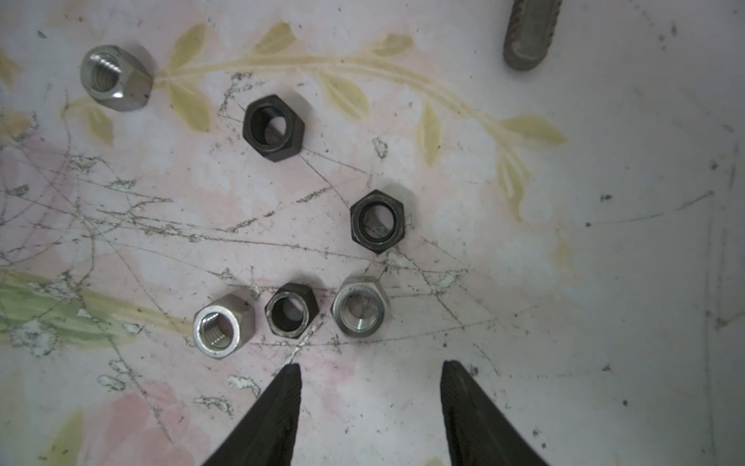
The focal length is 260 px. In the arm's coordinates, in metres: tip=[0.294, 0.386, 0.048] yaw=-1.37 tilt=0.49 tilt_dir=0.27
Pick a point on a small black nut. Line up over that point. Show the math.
Small black nut: at (291, 309)
Spot straight below the gripper: (372, 344)
Offset right in the image ≈ -0.040 m
Offset up in the image ≈ 0.015 m
Image right, in the arm's axes = (cos(yaw), sin(yaw)) = (cos(-1.37), sin(-1.37)) = (0.199, -0.980)
Image up, in the arm's axes = (-sin(yaw), cos(yaw)) = (0.980, 0.199)
Move = offset right · image right + offset up · image up = -0.040 · (0.199, -0.980) + 0.015 · (0.980, 0.199) = (0.007, 0.042) m
New position = tip + move = (0.294, 0.386) + (0.007, 0.042) = (0.301, 0.428) m
Distance to move = √(0.007² + 0.042²) = 0.043 m
Already lined up (within 0.02 m)? 0.043 ≥ 0.02, so no
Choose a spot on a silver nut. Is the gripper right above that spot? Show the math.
Silver nut: at (115, 78)
Spot straight below the gripper: (372, 344)
Offset right in the image ≈ -0.125 m
Offset up in the image ≈ 0.118 m
Image right, in the arm's axes = (cos(yaw), sin(yaw)) = (cos(-1.37), sin(-1.37)) = (0.199, -0.980)
Image up, in the arm's axes = (-sin(yaw), cos(yaw)) = (0.980, 0.199)
Move = offset right · image right + offset up · image up = -0.125 · (0.199, -0.980) + 0.118 · (0.980, 0.199) = (0.091, 0.146) m
New position = tip + move = (0.294, 0.386) + (0.091, 0.146) = (0.385, 0.532) m
Distance to move = √(0.091² + 0.146²) = 0.172 m
Lined up (within 0.02 m)? 0.172 ≥ 0.02, so no
